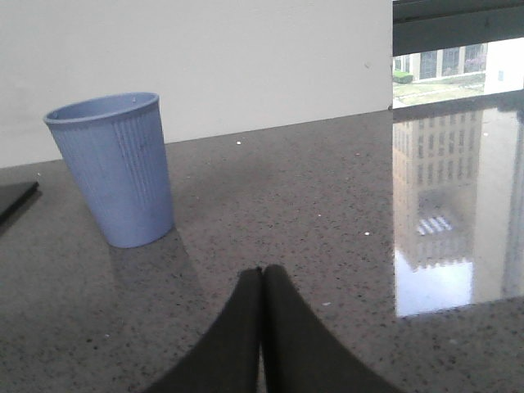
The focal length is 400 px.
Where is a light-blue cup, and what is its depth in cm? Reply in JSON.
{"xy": [108, 137], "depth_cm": 27.6}
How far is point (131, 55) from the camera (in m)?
0.52
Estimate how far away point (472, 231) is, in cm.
27.9
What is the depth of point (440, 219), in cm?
29.9
